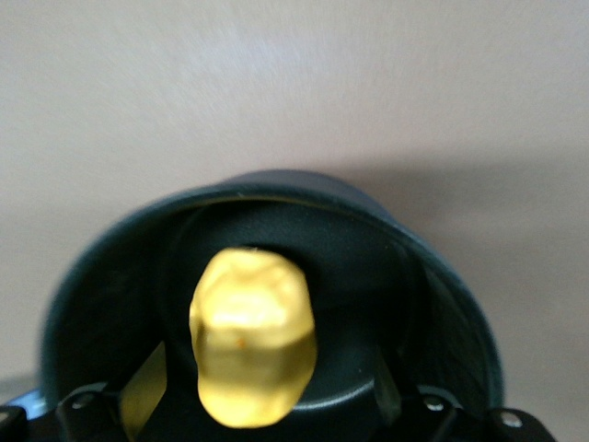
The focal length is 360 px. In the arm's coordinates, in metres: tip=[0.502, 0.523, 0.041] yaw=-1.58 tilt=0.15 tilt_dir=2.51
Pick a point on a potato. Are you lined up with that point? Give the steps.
Potato: at (254, 336)
Where the gripper would land: (273, 352)
Gap right in the picture ≈ -0.006 m
Gap up in the picture ≈ 0.013 m
Picture right, in the arm's axes = (cos(yaw), sin(yaw)) = (cos(-1.58), sin(-1.58)) = (-0.009, -1.000)
Picture up, in the arm's axes = (-sin(yaw), cos(yaw)) = (1.000, -0.009)
Move = gap right × picture right + gap up × picture up = -0.006 × (-0.009, -1.000) + 0.013 × (1.000, -0.009) = (0.013, 0.006) m
Goal = tip + move = (0.502, 0.523) + (0.013, 0.006) = (0.515, 0.529) m
Distance to move = √(0.013² + 0.006²) = 0.014 m
Lined up (within 0.02 m)? 0.014 < 0.02, so yes
